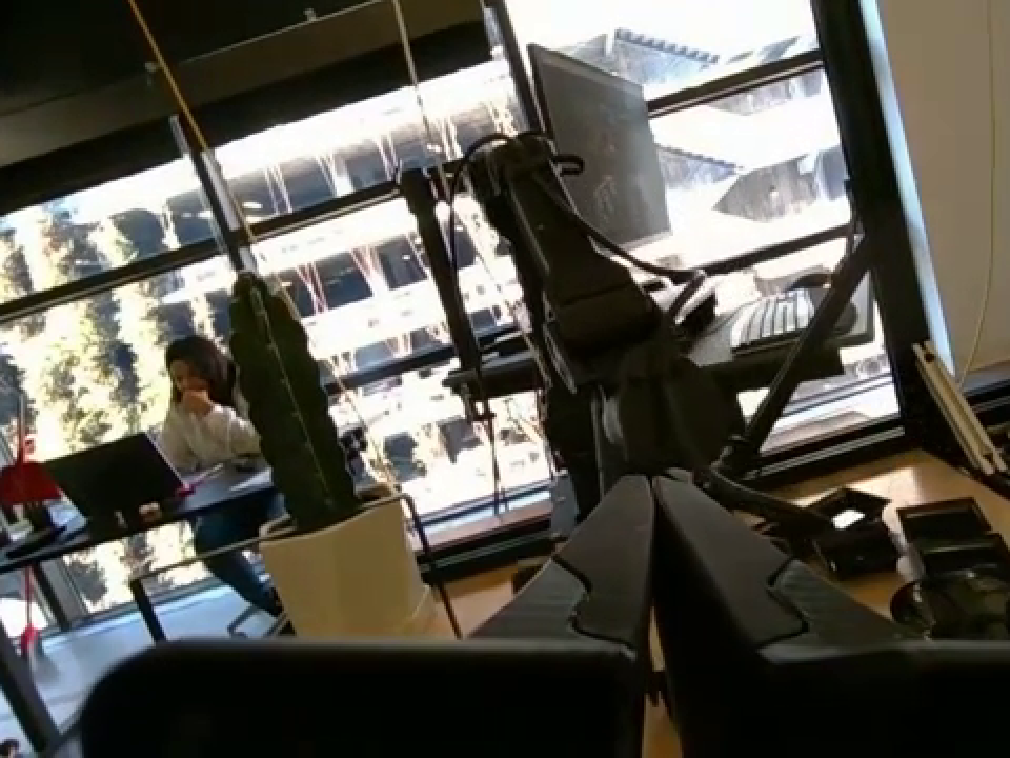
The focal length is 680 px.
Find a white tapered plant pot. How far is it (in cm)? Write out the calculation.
Location: (344, 569)
Edge pixels: (284, 605), (414, 564)
Size in pixels = sqrt((414 - 284)^2 + (605 - 564)^2) = 136 px
Actual size: about 12.0 cm
Depth = focal length * actual size / size in pixels = 680 * 12.0 / 136 = 60.0 cm
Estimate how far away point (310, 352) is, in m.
0.637
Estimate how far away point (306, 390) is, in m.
0.623
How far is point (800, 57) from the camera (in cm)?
323.4
